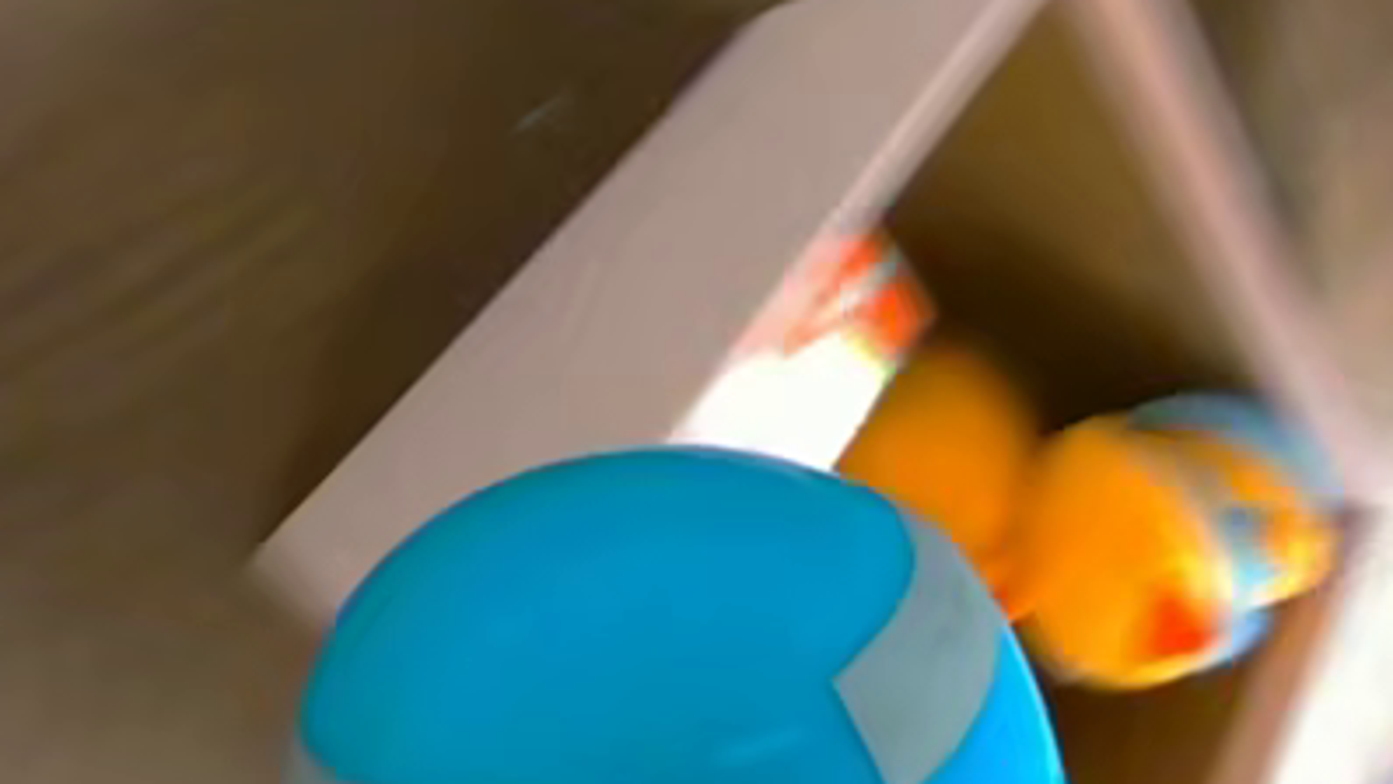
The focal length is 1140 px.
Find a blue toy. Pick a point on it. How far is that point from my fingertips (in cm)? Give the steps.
Where the fingertips would meet: pixel (661, 738), depth: about 9.5 cm
Blue toy: pixel (677, 740), depth: about 6.2 cm
Forward = object depth - fingertip depth = 6.2 - 9.5 = -3.3 cm
Right of the fingertips: about 0.1 cm
Down from the fingertips: about -1.2 cm
Straight-line distance = sqrt(forward^2 + right^2 + down^2) = sqrt((-3.3)^2 + 0.1^2 + (-1.2)^2) = 3.5 cm
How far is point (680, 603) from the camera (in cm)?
6.7
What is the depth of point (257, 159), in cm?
23.1
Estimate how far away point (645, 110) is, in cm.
28.8
